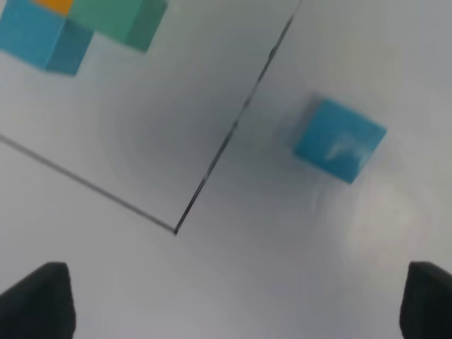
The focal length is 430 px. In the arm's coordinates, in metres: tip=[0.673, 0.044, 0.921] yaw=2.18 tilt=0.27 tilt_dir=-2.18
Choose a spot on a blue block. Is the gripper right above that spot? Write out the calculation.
Blue block: pixel (340, 140)
Spot straight below the gripper: (257, 178)
Gap right in the picture ≈ 0.050 m
Gap up in the picture ≈ 0.028 m
Picture right, in the arm's axes = (cos(yaw), sin(yaw)) = (cos(2.18), sin(2.18)) = (-0.572, 0.820)
Picture up, in the arm's axes = (-sin(yaw), cos(yaw)) = (-0.820, -0.572)
Move = gap right · picture right + gap up · picture up = 0.050 · (-0.572, 0.820) + 0.028 · (-0.820, -0.572) = (-0.052, 0.025) m
Target = tip + move = (0.673, 0.044) + (-0.052, 0.025) = (0.621, 0.069) m
Length of the move = √((-0.052)² + 0.025²) = 0.058 m
Lined up (within 0.02 m)? 0.058 ≥ 0.02, so no
